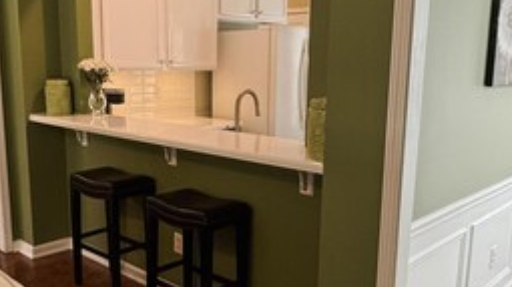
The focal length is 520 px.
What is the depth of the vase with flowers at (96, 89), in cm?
345.7
